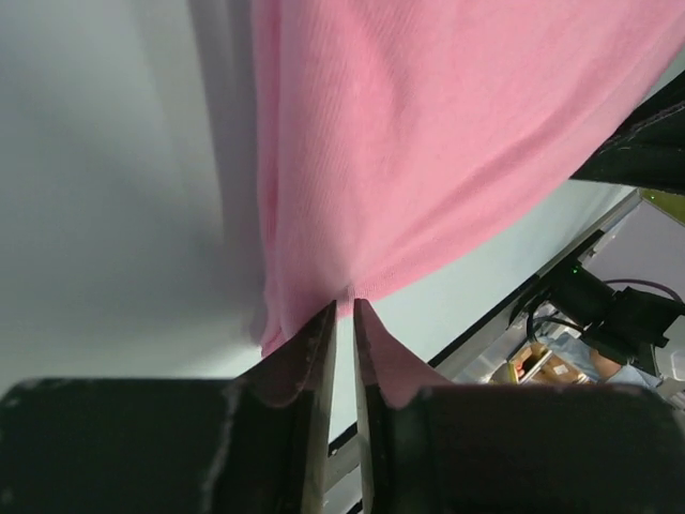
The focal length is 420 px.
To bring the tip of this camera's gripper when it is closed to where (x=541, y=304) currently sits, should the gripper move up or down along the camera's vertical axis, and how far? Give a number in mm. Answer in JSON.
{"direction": "down", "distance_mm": 47}

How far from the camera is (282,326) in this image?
5.49 inches

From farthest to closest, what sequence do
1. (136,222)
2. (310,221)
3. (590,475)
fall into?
(310,221) → (136,222) → (590,475)

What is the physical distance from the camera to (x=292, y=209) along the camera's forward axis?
11.2cm

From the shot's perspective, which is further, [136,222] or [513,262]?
[513,262]

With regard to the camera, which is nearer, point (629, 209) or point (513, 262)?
point (513, 262)

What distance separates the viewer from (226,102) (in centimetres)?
8.1

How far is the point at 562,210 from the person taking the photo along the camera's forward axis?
0.345 metres

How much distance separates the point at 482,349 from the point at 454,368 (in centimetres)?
6.9

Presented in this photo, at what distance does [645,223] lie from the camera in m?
0.734

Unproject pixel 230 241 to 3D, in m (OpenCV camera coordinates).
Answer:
(-0.029, -0.003, 0.106)

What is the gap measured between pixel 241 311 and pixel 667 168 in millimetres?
241

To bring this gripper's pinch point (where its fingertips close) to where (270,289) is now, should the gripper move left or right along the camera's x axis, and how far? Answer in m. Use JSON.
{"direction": "left", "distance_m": 0.022}

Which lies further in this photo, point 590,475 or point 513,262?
point 513,262

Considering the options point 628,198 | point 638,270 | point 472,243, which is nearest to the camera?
point 472,243

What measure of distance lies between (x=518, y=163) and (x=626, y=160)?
85 mm

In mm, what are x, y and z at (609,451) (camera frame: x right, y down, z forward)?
(20, 15, 30)

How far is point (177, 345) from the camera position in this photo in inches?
4.57

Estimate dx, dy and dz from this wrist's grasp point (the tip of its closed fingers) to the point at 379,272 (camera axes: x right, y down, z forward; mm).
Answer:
(16, -10, 26)

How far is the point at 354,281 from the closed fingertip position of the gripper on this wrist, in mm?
14

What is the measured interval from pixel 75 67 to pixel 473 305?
0.335 meters

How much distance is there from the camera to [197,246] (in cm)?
9.9

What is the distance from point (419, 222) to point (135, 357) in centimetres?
11.5

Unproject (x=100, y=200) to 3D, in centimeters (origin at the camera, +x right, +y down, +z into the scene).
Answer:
(-4.5, -0.9, 7.6)

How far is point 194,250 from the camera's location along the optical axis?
99mm

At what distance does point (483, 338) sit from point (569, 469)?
1.571ft

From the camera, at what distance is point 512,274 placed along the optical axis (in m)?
0.379
